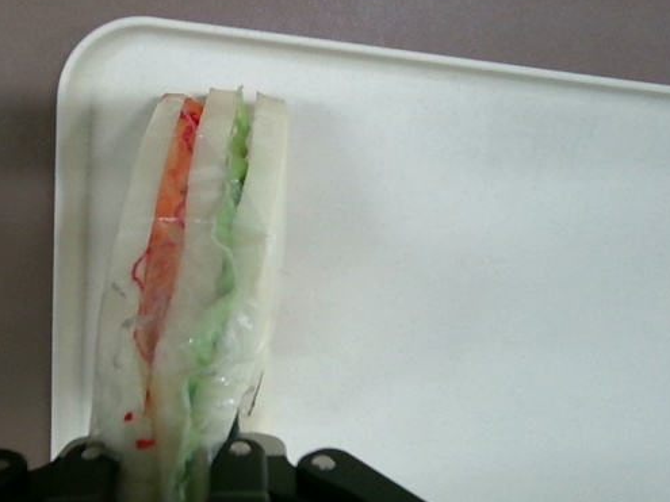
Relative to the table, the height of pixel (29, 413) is 0.0 centimeters.
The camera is 23.3 centimeters above the table.
